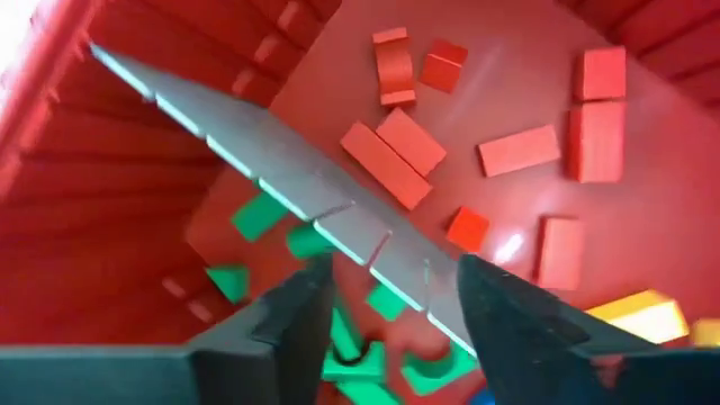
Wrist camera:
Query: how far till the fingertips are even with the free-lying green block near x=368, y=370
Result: 15.8 cm.
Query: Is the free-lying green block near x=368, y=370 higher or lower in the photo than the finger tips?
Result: Lower.
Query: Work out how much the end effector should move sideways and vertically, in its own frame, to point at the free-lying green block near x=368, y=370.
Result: 0.6 cm left, 19.3 cm down.
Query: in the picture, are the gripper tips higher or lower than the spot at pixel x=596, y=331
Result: Higher.
